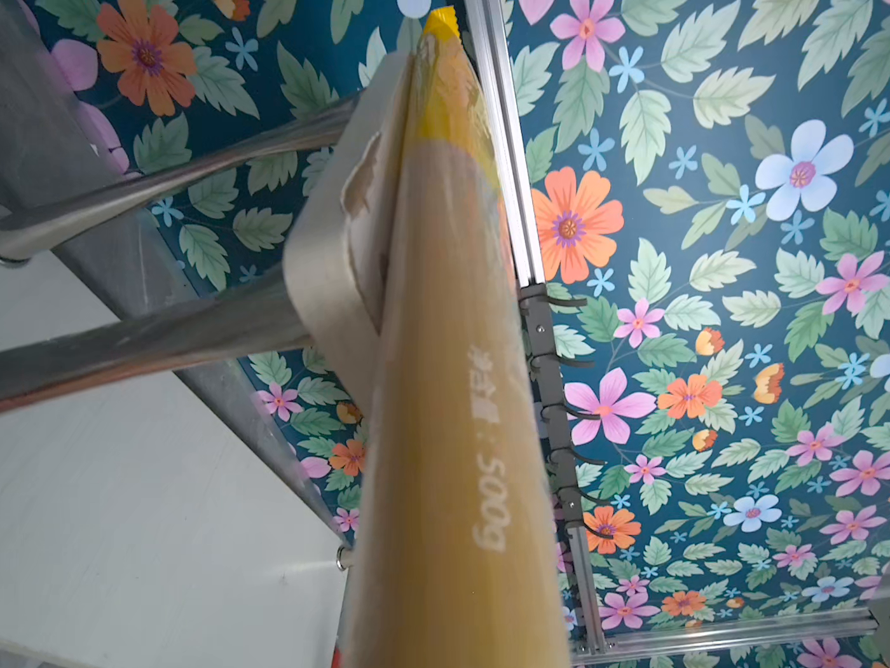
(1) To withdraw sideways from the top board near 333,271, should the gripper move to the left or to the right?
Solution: Right.
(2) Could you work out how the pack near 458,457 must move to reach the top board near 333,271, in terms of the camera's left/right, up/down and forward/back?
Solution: Left by 2.8 centimetres / up by 3.3 centimetres / forward by 2.3 centimetres.
